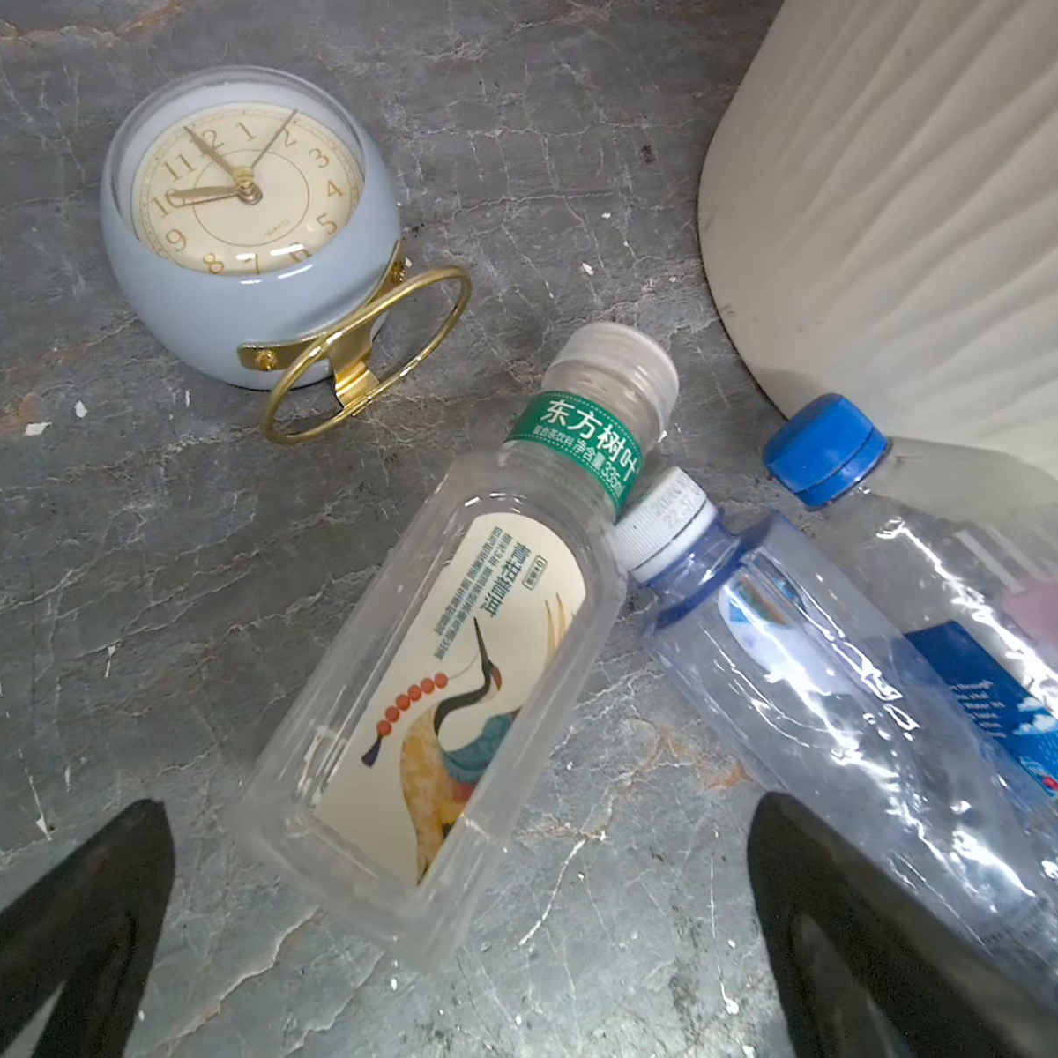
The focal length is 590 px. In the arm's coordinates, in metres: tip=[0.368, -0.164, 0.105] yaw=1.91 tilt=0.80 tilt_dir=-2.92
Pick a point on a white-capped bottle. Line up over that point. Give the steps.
White-capped bottle: pixel (835, 697)
Going straight down, the gripper lands at: (441, 813)
Offset right in the image ≈ 0.102 m
Offset up in the image ≈ 0.021 m
Image right, in the arm's axes = (cos(yaw), sin(yaw)) = (cos(1.91), sin(1.91)) = (-0.333, 0.943)
Image up, in the arm's axes = (-sin(yaw), cos(yaw)) = (-0.943, -0.333)
Move = offset right * image right + offset up * image up = 0.102 * (-0.333, 0.943) + 0.021 * (-0.943, -0.333) = (-0.054, 0.089) m
Target = tip + move = (0.368, -0.164) + (-0.054, 0.089) = (0.314, -0.075) m
Distance to move = sqrt((-0.054)^2 + 0.089^2) = 0.104 m
Already lined up (within 0.02 m)? 0.104 >= 0.02, so no
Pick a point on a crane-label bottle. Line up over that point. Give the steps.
Crane-label bottle: pixel (443, 677)
Going straight down, the gripper lands at: (441, 813)
Offset right in the image ≈ -0.001 m
Offset up in the image ≈ 0.026 m
Image right, in the arm's axes = (cos(yaw), sin(yaw)) = (cos(1.91), sin(1.91)) = (-0.333, 0.943)
Image up, in the arm's axes = (-sin(yaw), cos(yaw)) = (-0.943, -0.333)
Move = offset right * image right + offset up * image up = -0.001 * (-0.333, 0.943) + 0.026 * (-0.943, -0.333) = (-0.024, -0.010) m
Target = tip + move = (0.368, -0.164) + (-0.024, -0.010) = (0.344, -0.174) m
Distance to move = sqrt((-0.024)^2 + (-0.010)^2) = 0.026 m
Already lined up (within 0.02 m)? 0.026 >= 0.02, so no
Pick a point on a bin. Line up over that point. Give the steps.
Bin: pixel (991, 230)
Going straight down, the gripper lands at: (441, 813)
Offset right in the image ≈ 0.129 m
Offset up in the image ≈ 0.121 m
Image right, in the arm's axes = (cos(yaw), sin(yaw)) = (cos(1.91), sin(1.91)) = (-0.333, 0.943)
Image up, in the arm's axes = (-sin(yaw), cos(yaw)) = (-0.943, -0.333)
Move = offset right * image right + offset up * image up = 0.129 * (-0.333, 0.943) + 0.121 * (-0.943, -0.333) = (-0.157, 0.081) m
Target = tip + move = (0.368, -0.164) + (-0.157, 0.081) = (0.211, -0.083) m
Distance to move = sqrt((-0.157)^2 + 0.081^2) = 0.177 m
Already lined up (within 0.02 m)? 0.177 >= 0.02, so no
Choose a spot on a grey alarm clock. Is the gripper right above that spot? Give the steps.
Grey alarm clock: pixel (249, 230)
Going straight down, the gripper lands at: (441, 813)
Offset right in the image ≈ -0.055 m
Offset up in the image ≈ 0.137 m
Image right, in the arm's axes = (cos(yaw), sin(yaw)) = (cos(1.91), sin(1.91)) = (-0.333, 0.943)
Image up, in the arm's axes = (-sin(yaw), cos(yaw)) = (-0.943, -0.333)
Move = offset right * image right + offset up * image up = -0.055 * (-0.333, 0.943) + 0.137 * (-0.943, -0.333) = (-0.111, -0.097) m
Target = tip + move = (0.368, -0.164) + (-0.111, -0.097) = (0.257, -0.261) m
Distance to move = sqrt((-0.111)^2 + (-0.097)^2) = 0.147 m
Lined up (within 0.02 m)? 0.147 >= 0.02, so no
